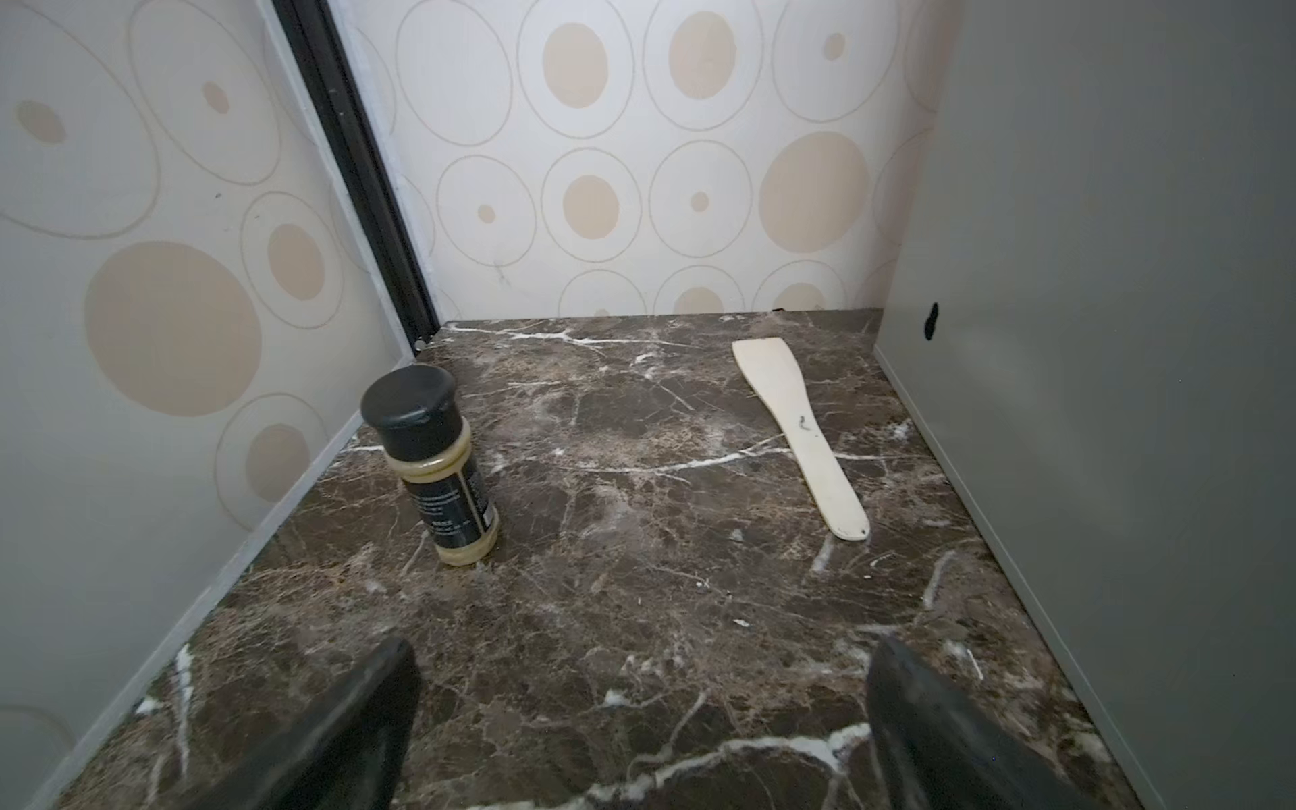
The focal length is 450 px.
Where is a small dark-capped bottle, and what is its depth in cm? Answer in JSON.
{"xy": [407, 406], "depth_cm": 20.2}
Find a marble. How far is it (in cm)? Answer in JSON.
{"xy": [645, 653], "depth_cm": 21.7}
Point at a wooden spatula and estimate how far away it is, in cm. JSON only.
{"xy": [763, 356], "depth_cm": 40.5}
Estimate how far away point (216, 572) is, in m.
0.32
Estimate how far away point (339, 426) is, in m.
0.43
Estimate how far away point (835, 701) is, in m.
0.20
